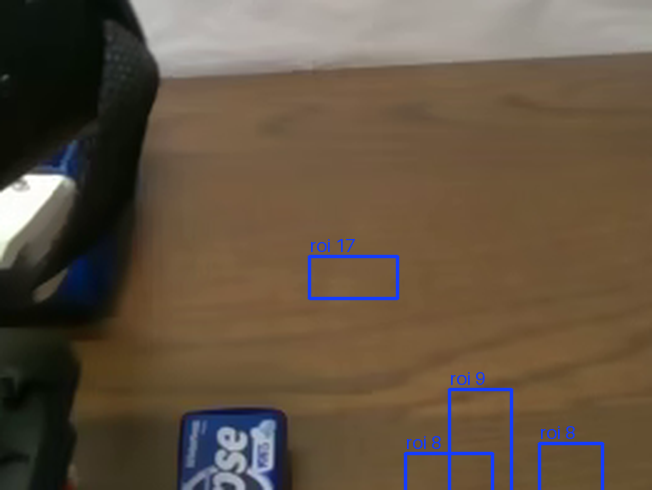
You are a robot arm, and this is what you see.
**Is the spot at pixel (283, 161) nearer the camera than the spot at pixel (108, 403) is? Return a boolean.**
false

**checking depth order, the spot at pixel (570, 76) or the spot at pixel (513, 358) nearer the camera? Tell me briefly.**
That would be the spot at pixel (513, 358).

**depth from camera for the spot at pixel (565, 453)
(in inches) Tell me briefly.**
It's about 12.5 inches away.

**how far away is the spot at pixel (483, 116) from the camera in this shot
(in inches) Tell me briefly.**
The spot at pixel (483, 116) sits about 21.6 inches away.

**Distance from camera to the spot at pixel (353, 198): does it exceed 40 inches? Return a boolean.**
false

